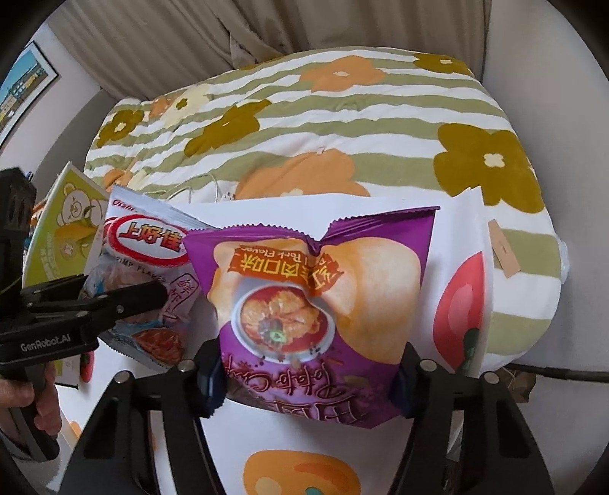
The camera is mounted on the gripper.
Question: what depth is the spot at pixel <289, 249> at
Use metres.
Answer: 0.090 metres

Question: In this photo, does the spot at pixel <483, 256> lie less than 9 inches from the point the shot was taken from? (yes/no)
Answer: Yes

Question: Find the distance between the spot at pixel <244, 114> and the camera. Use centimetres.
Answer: 59.5 centimetres

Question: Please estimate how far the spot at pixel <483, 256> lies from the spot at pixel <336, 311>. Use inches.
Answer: 4.4 inches

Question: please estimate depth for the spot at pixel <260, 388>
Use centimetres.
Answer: 8.1 centimetres

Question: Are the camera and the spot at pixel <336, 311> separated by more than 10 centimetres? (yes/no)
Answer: No

